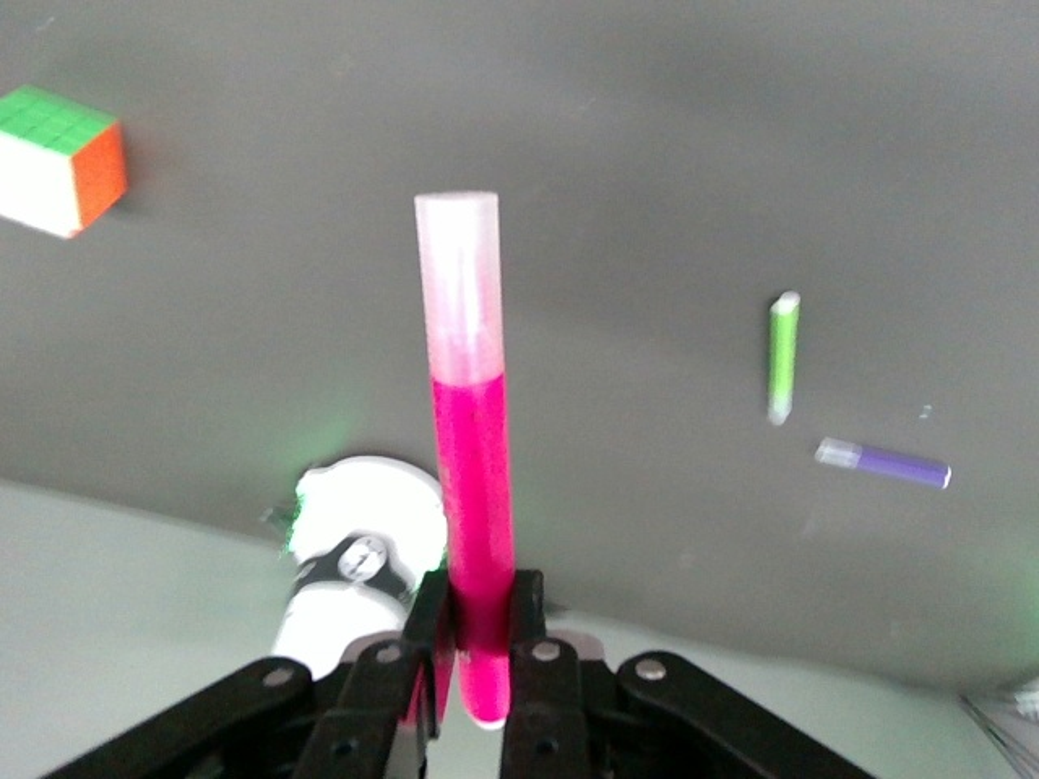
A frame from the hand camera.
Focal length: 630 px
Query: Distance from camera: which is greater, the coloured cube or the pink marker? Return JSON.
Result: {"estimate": "coloured cube"}
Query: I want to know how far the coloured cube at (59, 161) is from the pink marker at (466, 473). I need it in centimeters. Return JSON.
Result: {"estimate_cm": 42.3}
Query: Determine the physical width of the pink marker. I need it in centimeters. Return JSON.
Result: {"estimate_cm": 1.6}
